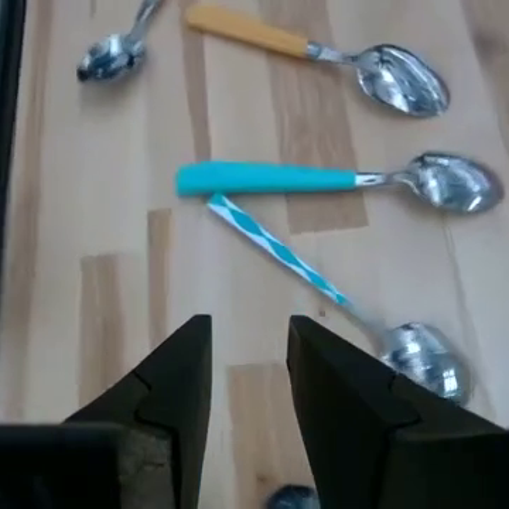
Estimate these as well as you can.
**Question:** Are both of these false from the camera's view: 'the teal-handled spoon @ (314, 180) is left of the gripper' and 'the gripper is right of the teal-handled spoon @ (314, 180)'?
**Answer:** Yes.

**Question:** Suppose the teal-handled spoon @ (314, 180) is slid to the right in the camera's view while the gripper stays still. Relative to the gripper, is the teal-handled spoon @ (314, 180) moving away from it or toward it?
**Answer:** Away from it.

